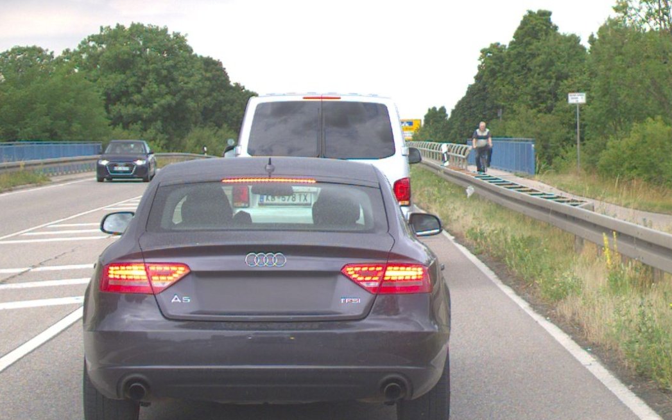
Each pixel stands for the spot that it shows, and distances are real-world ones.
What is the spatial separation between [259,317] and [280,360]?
0.76ft

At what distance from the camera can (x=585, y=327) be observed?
17349mm

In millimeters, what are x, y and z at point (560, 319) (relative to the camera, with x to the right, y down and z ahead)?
(1882, 914, 18417)

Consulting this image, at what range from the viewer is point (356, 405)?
402 inches

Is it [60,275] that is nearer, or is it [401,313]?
[401,313]

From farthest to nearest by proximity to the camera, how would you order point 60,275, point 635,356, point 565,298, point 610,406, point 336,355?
point 60,275 > point 565,298 > point 635,356 > point 610,406 > point 336,355

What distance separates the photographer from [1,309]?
1919 cm

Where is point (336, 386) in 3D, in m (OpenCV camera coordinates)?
(0.00, 0.80, 10.13)

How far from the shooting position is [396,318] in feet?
33.5

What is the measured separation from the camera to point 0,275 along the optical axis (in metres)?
24.1

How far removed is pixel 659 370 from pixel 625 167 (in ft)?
157

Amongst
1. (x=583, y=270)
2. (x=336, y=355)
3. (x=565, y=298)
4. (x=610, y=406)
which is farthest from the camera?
(x=583, y=270)

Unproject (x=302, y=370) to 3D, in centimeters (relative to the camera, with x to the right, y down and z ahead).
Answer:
(-15, 73, 1009)

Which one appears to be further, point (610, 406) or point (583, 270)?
point (583, 270)

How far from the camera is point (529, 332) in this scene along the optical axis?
1717 cm

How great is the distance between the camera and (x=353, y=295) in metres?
10.2

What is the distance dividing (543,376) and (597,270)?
6.89 metres

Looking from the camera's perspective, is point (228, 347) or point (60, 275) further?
point (60, 275)

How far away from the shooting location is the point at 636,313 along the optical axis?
15.3 m

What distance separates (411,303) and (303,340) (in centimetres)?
58

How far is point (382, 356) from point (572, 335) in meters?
7.06

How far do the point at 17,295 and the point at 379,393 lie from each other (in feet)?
36.9

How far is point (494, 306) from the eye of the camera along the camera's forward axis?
1980 centimetres
